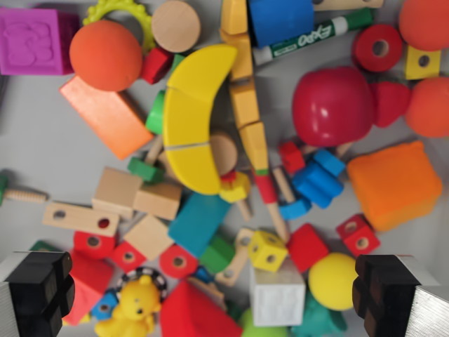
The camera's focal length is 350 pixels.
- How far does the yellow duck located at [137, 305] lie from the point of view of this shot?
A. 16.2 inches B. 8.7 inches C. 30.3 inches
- A.
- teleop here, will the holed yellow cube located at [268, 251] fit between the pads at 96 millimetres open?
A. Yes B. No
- A.
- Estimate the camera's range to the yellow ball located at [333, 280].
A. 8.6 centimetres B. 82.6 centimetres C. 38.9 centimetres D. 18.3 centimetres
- C.
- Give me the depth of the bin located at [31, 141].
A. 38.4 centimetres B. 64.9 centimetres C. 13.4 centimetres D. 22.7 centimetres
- A.
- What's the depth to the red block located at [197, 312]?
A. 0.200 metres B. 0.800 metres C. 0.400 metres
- C.
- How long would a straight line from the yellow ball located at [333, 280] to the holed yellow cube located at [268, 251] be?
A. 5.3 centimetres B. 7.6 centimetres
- B.
